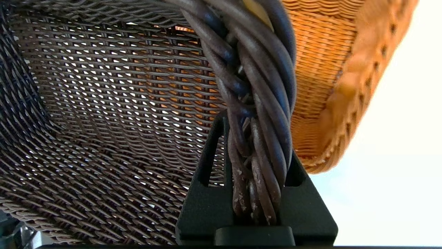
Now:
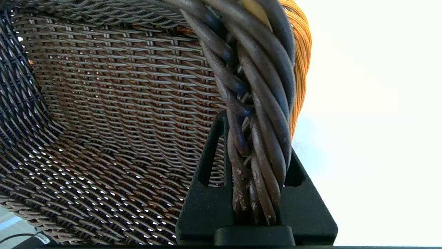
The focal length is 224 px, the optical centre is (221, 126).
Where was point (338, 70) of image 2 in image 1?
[412, 39]
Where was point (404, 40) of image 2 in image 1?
out of view
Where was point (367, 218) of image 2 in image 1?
[416, 183]
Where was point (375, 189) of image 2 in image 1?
[430, 155]
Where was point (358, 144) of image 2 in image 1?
[420, 110]
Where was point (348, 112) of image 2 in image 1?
[414, 79]
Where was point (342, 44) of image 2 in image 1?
[422, 13]
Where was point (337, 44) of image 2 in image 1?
[417, 13]
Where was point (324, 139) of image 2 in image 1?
[384, 104]
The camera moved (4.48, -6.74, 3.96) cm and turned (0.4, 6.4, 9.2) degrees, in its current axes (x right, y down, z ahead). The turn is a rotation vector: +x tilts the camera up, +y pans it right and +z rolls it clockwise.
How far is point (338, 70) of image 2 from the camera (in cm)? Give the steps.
Match in image 1: (412, 39)
Lens distortion: small
With the camera's turn undone = (412, 39) rotated by (-0.4, -6.4, -9.2) degrees = (358, 22)
Shift in y = 22 - 70 = -48 px
Pixels from centre = 22 - 126 = -104 px
Depth = (focal length · move down - pixels from centre · move ahead) / shift = (224 · (-6.74) - (-104) · 3.96) / (-48) = (-1509.76 - (-411.84)) / (-48) = -1097.92 / (-48) = 22.9 cm
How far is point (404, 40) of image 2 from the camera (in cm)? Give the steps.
Match in image 1: out of view, so can't triangulate
Depth ≈ 19.9 cm
